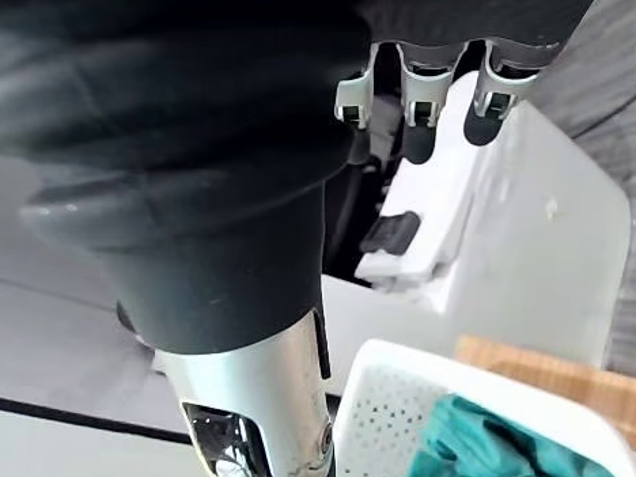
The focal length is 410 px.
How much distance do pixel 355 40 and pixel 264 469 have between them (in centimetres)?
7.4

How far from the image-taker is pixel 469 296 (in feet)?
2.056

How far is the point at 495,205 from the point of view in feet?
2.142

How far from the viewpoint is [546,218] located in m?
0.689

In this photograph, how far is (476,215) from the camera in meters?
0.639

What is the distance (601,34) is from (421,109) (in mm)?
1297

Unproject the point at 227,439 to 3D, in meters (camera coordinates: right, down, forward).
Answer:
(-0.016, 0.035, 0.073)

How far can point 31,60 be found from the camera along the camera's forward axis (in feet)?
0.144

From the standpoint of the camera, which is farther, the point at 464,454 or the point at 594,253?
the point at 594,253

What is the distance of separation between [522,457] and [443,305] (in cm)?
39.4

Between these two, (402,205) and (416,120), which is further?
(402,205)

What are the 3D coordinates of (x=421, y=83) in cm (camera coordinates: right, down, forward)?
(3.3, -5.0, 13.1)

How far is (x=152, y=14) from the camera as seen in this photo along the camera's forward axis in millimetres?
42

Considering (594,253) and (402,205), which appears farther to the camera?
(402,205)

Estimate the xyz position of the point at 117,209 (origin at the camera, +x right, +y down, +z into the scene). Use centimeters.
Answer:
(-2.4, -0.3, 5.2)

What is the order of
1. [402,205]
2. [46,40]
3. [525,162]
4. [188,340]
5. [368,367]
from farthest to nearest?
[402,205], [525,162], [368,367], [188,340], [46,40]

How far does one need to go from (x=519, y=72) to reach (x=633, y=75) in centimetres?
109.4

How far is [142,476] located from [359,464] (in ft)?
0.614

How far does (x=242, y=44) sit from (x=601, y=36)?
4.588ft

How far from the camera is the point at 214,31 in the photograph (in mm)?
45

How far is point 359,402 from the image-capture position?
0.321m

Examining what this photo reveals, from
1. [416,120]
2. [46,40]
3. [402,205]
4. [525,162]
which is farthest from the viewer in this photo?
[402,205]

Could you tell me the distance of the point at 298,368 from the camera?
2.79 inches
